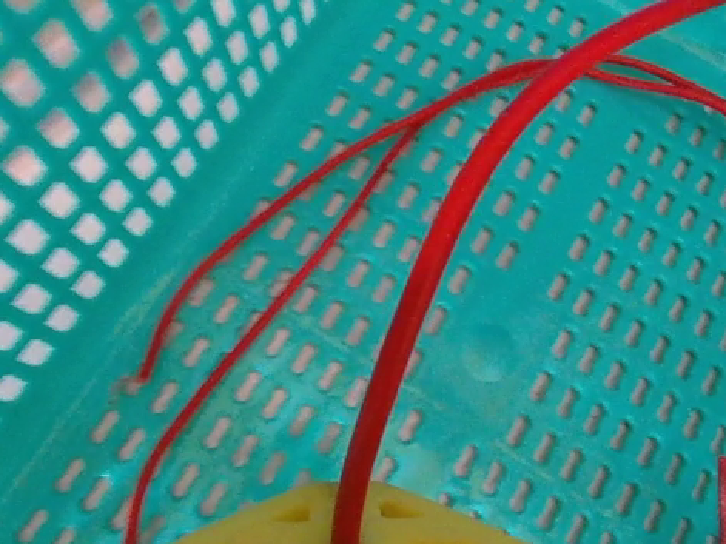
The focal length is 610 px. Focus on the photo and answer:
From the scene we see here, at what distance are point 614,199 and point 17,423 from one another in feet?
0.61

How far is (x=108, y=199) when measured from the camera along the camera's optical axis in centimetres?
14.6

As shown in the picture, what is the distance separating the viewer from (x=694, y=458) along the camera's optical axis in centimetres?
17.6

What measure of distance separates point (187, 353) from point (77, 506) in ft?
0.16

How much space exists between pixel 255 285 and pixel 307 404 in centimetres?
3.8

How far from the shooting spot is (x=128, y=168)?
0.483 feet

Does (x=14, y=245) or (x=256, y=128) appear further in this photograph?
(x=256, y=128)

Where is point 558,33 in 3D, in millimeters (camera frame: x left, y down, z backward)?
(-68, -83, -214)

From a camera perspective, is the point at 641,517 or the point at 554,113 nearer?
the point at 641,517

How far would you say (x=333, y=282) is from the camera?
0.18m

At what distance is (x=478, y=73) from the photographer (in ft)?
0.68

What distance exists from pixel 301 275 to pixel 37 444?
8.4 centimetres

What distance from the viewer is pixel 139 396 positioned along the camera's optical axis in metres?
0.16

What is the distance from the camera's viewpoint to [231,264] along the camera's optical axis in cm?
17.8

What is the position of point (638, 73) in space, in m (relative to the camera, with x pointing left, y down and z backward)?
(-0.095, -0.069, -0.214)

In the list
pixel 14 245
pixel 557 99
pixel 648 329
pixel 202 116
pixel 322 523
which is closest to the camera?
pixel 322 523

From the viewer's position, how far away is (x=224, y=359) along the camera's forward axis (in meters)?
0.17

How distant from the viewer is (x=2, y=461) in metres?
0.15

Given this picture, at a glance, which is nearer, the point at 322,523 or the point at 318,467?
the point at 322,523

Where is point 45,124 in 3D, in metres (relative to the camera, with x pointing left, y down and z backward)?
(0.064, -0.030, -0.119)

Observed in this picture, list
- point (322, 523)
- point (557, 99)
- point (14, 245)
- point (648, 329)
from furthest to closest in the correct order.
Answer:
point (557, 99) > point (648, 329) > point (14, 245) > point (322, 523)

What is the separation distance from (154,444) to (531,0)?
0.634 feet
